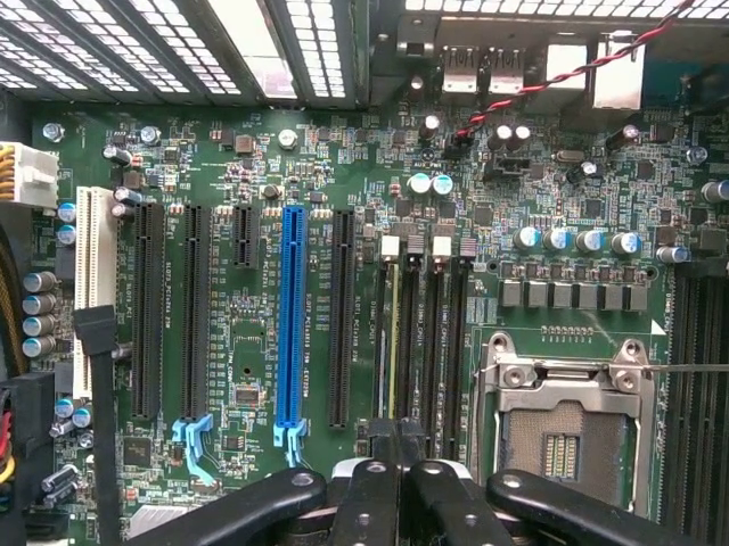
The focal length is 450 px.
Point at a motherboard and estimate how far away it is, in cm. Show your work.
Location: (312, 273)
Edge pixels: (37, 324), (674, 320)
Span in pixels = sqrt((674 - 37)^2 + (324 - 320)^2) = 637 px
Physical span: about 27.1 cm
Depth = focal length * physical span / span in pixels = 450 * 27.1 / 637 = 19.1 cm
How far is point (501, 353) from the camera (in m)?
0.189
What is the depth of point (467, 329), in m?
0.191
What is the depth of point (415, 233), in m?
0.189
